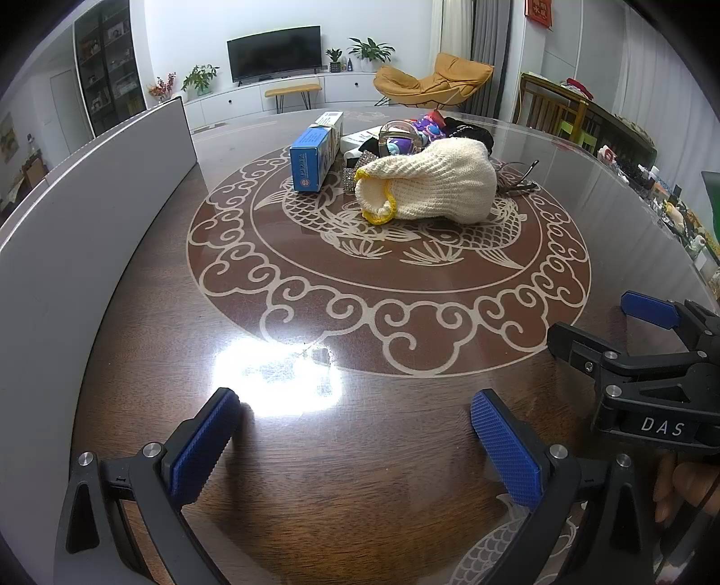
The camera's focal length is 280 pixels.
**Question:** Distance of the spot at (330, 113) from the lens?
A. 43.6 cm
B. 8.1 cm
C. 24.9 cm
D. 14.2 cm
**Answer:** C. 24.9 cm

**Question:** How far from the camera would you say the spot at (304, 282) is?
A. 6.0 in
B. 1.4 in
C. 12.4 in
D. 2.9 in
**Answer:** A. 6.0 in

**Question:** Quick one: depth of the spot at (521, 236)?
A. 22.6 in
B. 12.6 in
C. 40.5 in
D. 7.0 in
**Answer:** D. 7.0 in

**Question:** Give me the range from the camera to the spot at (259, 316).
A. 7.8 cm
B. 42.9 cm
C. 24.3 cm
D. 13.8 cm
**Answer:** D. 13.8 cm

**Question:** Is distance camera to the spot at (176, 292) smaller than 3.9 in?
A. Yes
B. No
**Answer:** B. No

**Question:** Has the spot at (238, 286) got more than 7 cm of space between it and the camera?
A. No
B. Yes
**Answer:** B. Yes

